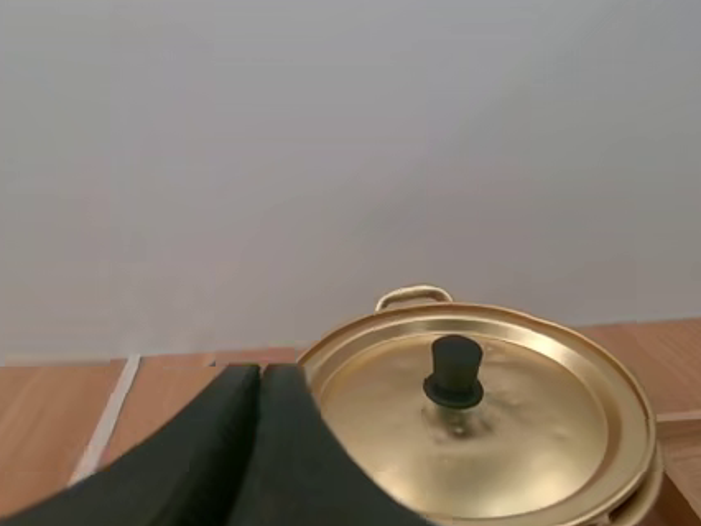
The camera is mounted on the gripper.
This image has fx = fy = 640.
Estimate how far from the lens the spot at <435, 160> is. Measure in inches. around 17.9 in
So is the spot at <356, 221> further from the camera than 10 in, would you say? yes
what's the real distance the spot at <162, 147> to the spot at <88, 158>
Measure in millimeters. around 53 mm
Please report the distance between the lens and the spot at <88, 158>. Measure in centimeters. around 44.1 cm
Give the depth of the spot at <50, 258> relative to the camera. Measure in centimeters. around 47.0 cm
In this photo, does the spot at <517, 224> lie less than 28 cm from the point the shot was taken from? no
